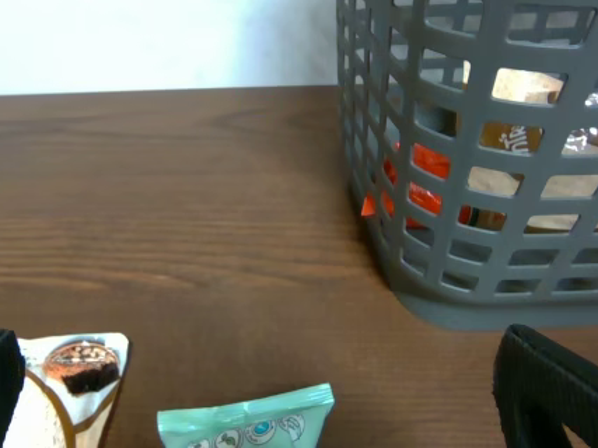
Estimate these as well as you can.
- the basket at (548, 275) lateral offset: 0.163 meters to the right
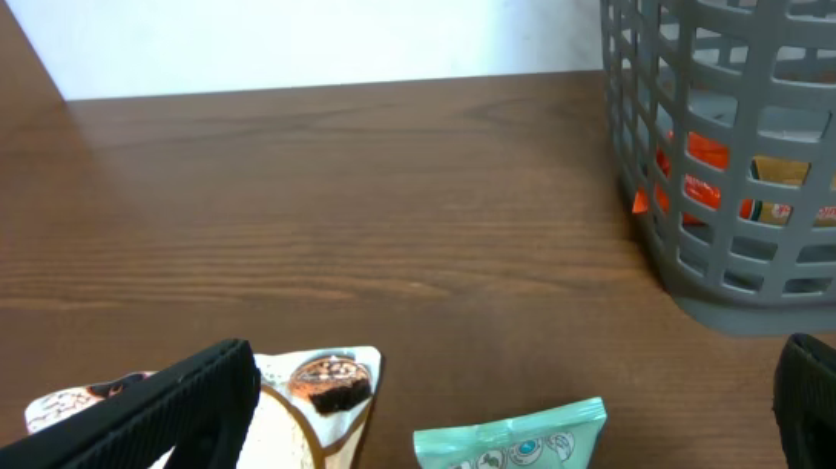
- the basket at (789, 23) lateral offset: 0.097 meters to the right
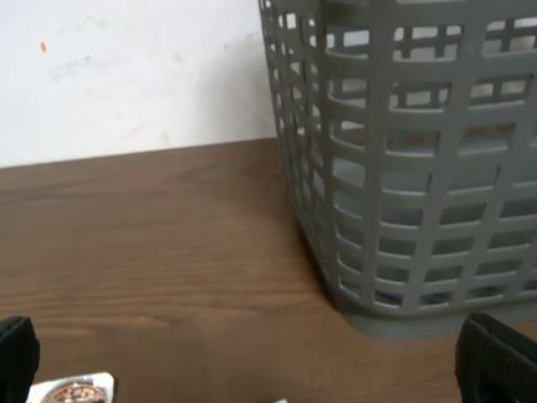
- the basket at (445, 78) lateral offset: 0.092 meters to the right
